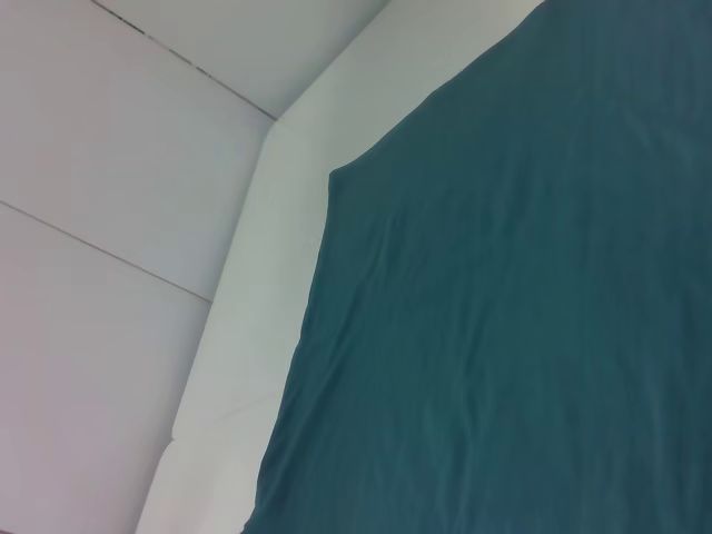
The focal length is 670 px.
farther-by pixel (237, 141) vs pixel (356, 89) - 255 mm
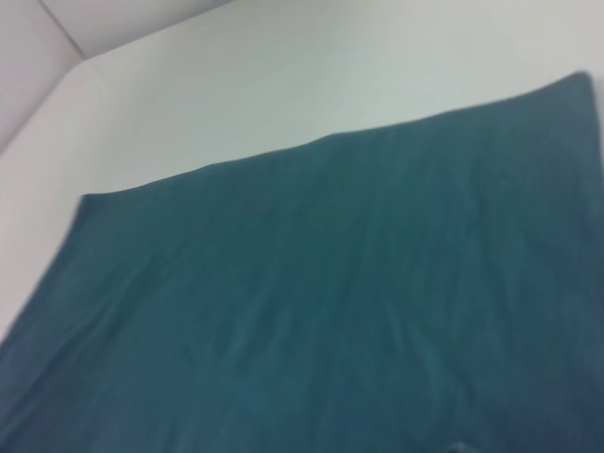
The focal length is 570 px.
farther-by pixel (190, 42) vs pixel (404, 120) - 415 mm
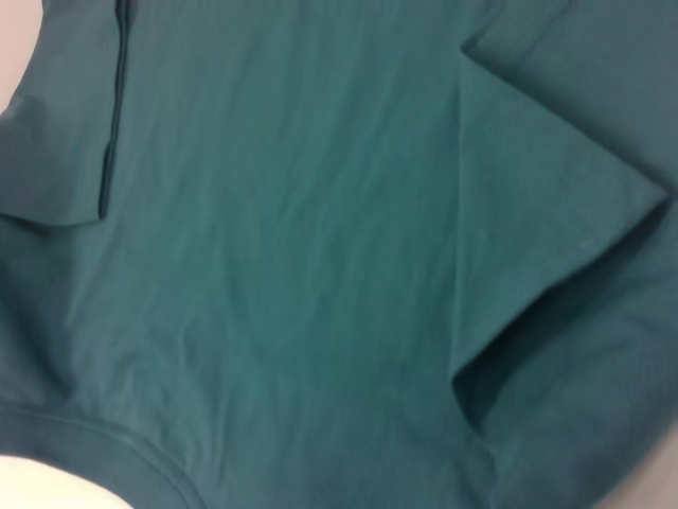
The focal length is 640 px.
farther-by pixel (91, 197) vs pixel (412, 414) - 156 mm
